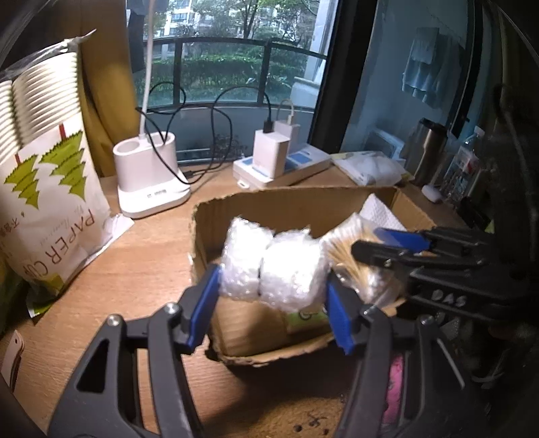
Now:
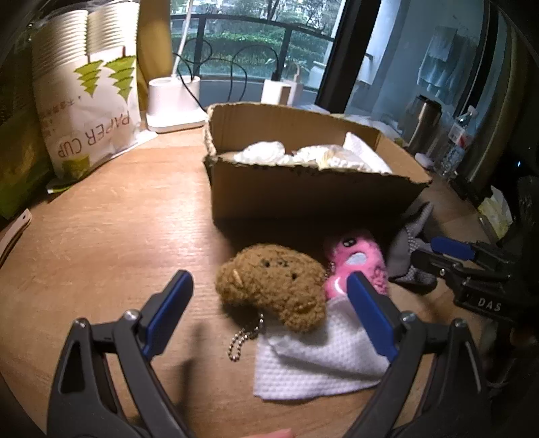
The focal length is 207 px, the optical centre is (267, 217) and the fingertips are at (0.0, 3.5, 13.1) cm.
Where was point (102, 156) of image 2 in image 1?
[75, 266]
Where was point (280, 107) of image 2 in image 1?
[284, 190]
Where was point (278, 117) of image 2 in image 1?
[281, 202]
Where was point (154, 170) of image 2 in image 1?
[138, 287]
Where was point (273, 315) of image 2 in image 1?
out of view
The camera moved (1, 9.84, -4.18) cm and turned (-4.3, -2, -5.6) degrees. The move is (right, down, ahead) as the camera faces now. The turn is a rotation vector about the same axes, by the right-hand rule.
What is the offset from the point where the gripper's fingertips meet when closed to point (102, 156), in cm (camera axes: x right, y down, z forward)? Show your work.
Match in image 1: (75, 266)
Lens distortion: too large to triangulate
Depth by eye ~ 19.1 cm
Right of the camera ~ -20.8 cm
Down from the camera ~ -7.7 cm
From the fingertips = (right, down, depth) - fingertips = (-20.8, -7.7, 19.1) - (0.0, 3.5, 13.1) = (-20.8, -11.2, 6.0) cm
Would closing now pinch that exact spot? no
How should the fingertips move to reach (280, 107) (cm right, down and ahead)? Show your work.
Match in image 1: (284, 190)
Lens distortion: too large to triangulate
Depth by eye ~ 23.0 cm
Right of the camera ~ 1.6 cm
Down from the camera ~ -13.6 cm
From the fingertips = (right, down, depth) - fingertips = (1.6, -13.6, 23.0) - (0.0, 3.5, 13.1) = (1.6, -17.1, 9.9) cm
Would closing now pinch that exact spot? no
